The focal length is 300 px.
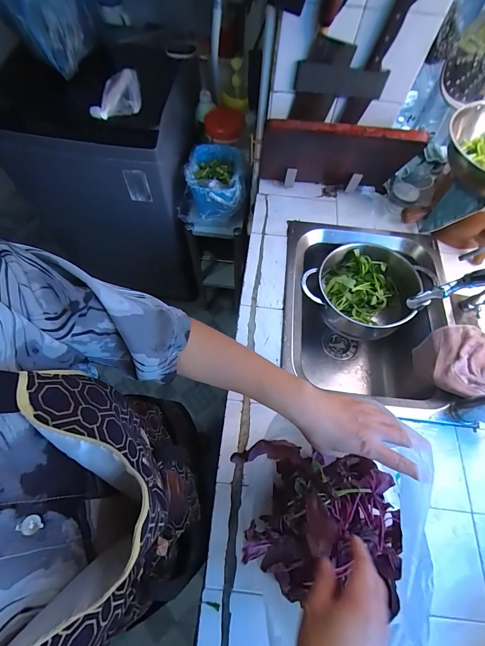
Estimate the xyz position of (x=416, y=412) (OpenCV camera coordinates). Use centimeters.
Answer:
(35.3, 18.2, 61.8)

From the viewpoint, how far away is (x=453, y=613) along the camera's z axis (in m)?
0.481

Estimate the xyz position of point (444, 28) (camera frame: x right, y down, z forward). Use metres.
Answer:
(0.367, -0.536, 0.557)

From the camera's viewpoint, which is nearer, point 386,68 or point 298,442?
point 298,442

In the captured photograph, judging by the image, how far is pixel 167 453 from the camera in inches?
17.37

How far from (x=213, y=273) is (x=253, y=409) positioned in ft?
2.614

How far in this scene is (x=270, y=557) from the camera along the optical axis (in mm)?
429

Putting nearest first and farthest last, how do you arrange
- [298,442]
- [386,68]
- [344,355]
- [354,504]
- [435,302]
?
[354,504], [298,442], [386,68], [435,302], [344,355]

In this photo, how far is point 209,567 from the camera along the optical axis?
0.499 m

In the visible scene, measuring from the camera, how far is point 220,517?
1.742 feet

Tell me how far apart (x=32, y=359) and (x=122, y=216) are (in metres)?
0.851

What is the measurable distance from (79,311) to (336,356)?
0.759 metres

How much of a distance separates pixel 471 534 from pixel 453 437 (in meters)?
0.159

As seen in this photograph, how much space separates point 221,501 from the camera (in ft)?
1.781

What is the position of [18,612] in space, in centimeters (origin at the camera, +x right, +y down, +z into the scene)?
(-13.5, 17.5, 18.3)

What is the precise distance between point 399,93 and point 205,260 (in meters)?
0.850

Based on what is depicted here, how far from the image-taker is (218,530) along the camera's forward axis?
52.3 centimetres

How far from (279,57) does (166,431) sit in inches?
29.26

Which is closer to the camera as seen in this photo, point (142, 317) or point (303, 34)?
point (142, 317)

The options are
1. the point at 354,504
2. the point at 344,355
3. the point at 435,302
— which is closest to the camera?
the point at 354,504

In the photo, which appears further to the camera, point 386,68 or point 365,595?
point 386,68

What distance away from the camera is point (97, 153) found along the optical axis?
2.626 ft

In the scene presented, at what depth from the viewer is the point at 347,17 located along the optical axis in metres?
0.547
